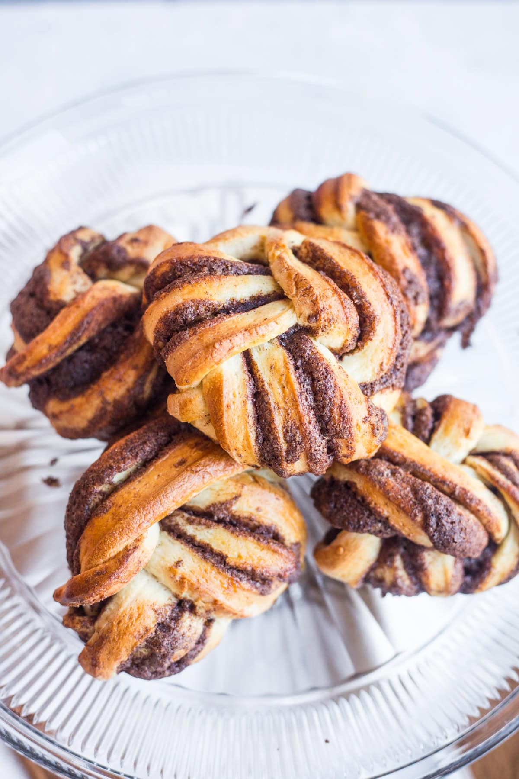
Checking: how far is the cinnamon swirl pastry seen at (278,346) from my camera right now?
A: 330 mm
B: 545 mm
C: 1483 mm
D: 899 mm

A

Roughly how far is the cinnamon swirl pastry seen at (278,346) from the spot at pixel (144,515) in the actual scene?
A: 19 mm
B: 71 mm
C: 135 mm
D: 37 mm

B

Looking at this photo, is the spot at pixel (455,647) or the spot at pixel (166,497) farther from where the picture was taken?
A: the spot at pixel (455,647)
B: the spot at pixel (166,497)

A

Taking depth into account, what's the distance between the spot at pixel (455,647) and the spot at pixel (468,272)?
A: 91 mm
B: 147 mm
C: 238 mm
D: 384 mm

B

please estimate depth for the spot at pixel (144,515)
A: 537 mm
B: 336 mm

B

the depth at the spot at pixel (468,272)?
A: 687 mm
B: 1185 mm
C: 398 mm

C

